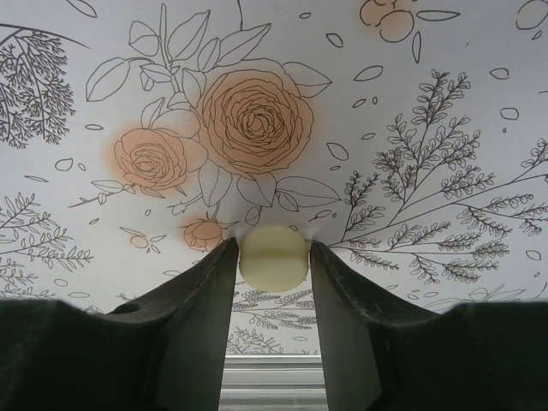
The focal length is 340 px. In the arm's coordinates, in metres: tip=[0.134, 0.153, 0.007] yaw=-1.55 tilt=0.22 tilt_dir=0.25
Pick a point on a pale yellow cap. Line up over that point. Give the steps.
Pale yellow cap: at (273, 261)
Spot straight below the gripper: (271, 247)
Error right in the image ≈ 0.001 m
Error up in the image ≈ 0.000 m
Image right, in the arm's axes = (cos(yaw), sin(yaw)) = (cos(-1.55), sin(-1.55)) = (0.021, -1.000)
Image up, in the arm's axes = (-sin(yaw), cos(yaw)) = (1.000, 0.021)
Move = error right · image right + error up · image up = 0.001 · (0.021, -1.000) + 0.000 · (1.000, 0.021) = (0.000, -0.001) m
Target = tip + move = (0.134, 0.153) + (0.000, -0.001) = (0.134, 0.152) m
Length of the move = √(0.000² + (-0.001)²) = 0.001 m
Lined up already (within 0.02 m)? 0.001 < 0.02, so yes
